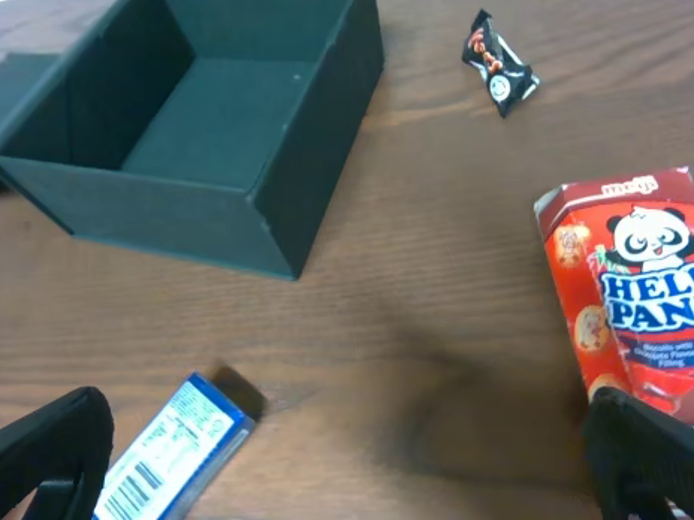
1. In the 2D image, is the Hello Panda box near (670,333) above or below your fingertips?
Above
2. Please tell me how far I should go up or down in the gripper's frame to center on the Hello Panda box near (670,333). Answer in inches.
Down: 1.5 inches
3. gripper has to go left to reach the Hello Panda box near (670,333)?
No
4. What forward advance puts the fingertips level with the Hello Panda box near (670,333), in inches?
3.5 inches
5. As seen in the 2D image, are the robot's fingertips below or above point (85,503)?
Above
